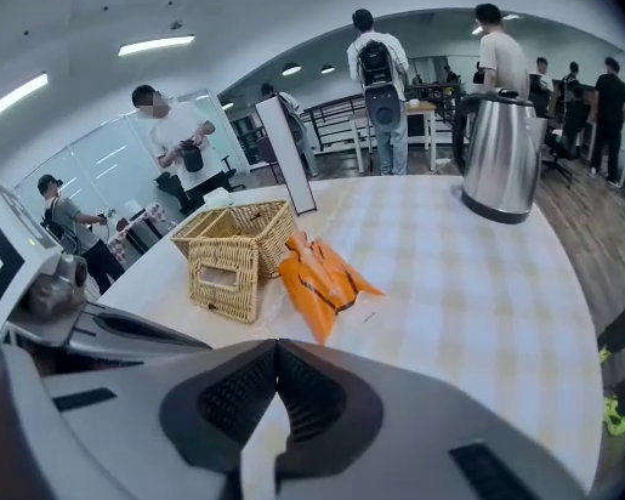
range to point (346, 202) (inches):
17.7
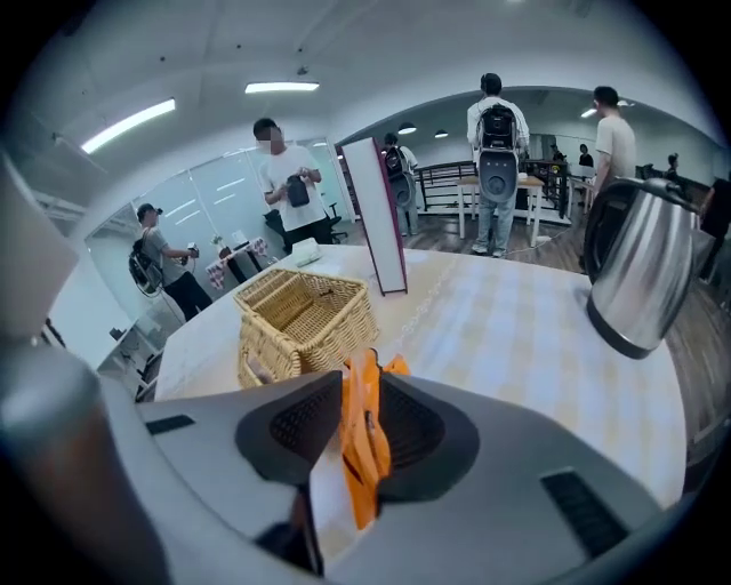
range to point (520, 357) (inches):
6.6
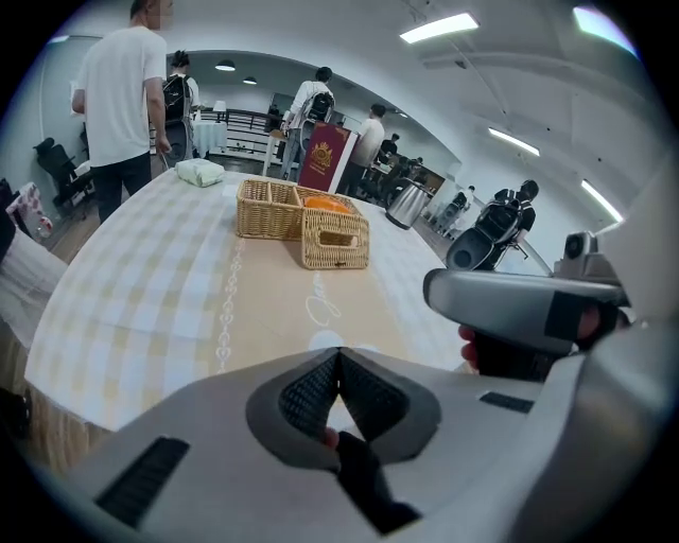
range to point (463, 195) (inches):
138.9
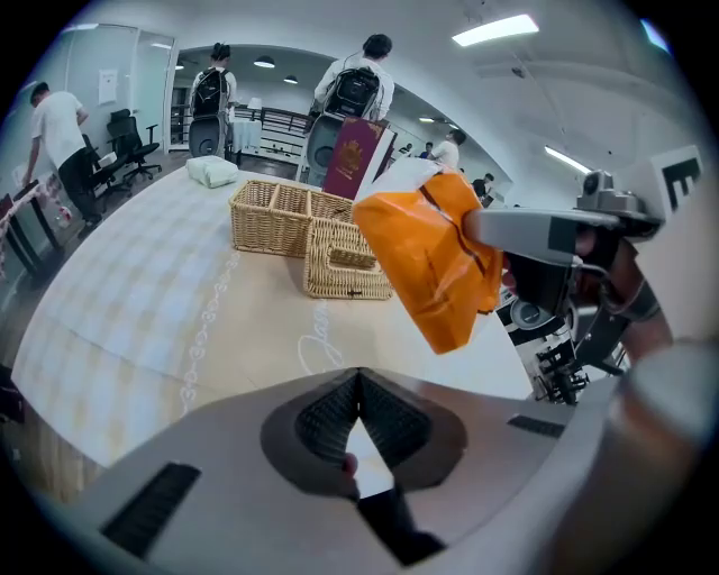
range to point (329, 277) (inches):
10.9
